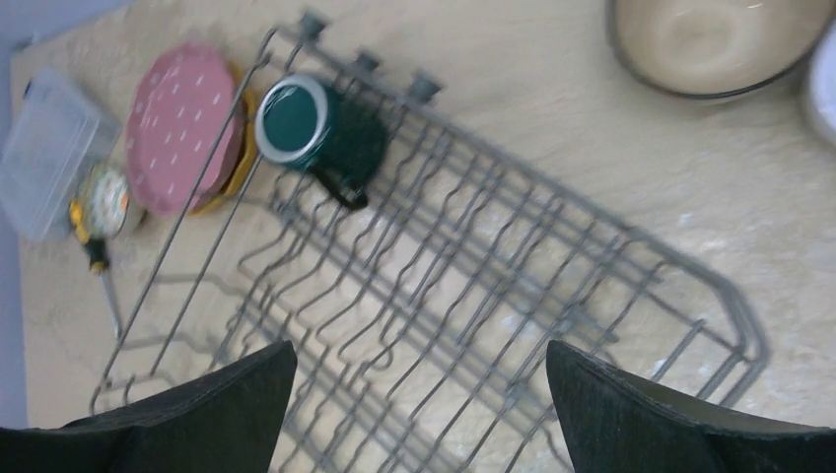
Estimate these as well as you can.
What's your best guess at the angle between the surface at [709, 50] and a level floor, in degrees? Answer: Roughly 5 deg.
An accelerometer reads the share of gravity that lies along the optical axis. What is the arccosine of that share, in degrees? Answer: Roughly 22 deg.
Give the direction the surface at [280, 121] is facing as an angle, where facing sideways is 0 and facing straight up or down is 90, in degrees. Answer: Roughly 88 deg.
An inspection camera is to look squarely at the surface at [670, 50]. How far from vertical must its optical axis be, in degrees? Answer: Roughly 20 deg.
